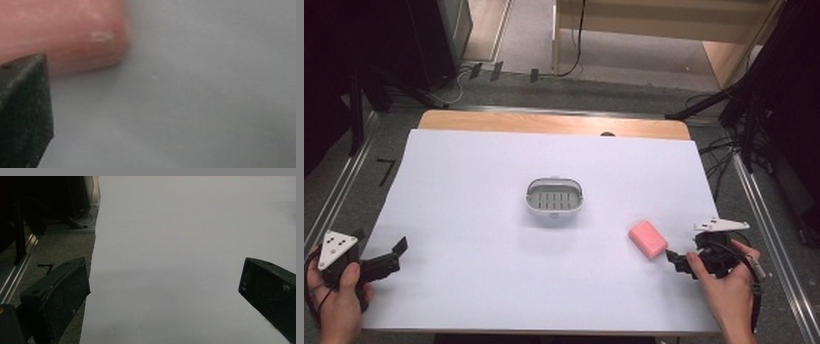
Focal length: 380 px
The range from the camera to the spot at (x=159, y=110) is 0.125 metres.
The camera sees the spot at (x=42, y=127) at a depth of 0.091 metres.
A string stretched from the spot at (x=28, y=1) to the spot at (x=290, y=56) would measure 0.086 metres.
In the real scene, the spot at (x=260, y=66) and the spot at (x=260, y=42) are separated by 0.009 metres, point to point.
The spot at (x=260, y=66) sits 0.126 metres from the camera.
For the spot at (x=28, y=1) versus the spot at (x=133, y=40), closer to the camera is the spot at (x=28, y=1).
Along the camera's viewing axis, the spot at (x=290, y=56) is 0.126 metres out.
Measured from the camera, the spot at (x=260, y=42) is 0.128 metres away.
